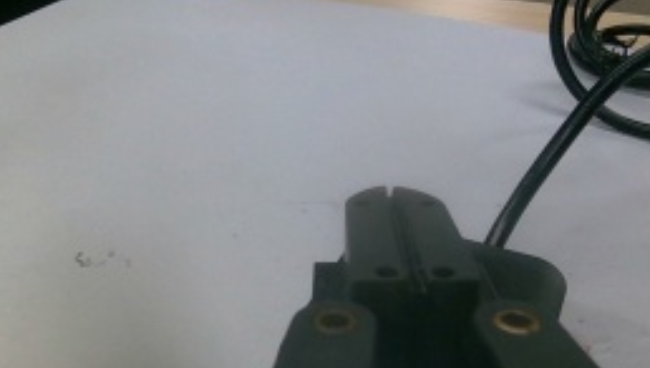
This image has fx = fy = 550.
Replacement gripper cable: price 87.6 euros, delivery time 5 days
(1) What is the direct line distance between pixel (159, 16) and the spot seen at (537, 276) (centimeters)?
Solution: Roughly 44.8 centimetres.
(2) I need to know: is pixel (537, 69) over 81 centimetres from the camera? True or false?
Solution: false
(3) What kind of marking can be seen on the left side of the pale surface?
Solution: a small, faint dark scribble
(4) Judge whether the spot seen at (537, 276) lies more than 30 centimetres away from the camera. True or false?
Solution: false
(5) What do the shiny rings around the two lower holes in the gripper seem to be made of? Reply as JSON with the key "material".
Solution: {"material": "metal"}
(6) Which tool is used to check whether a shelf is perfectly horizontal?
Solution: a spirit level
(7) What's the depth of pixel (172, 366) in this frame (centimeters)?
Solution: The camera is 20.3 centimetres from pixel (172, 366).
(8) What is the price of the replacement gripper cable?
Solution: 87.6 euros
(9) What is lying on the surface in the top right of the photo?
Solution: A coiled black cable is lying on the surface.
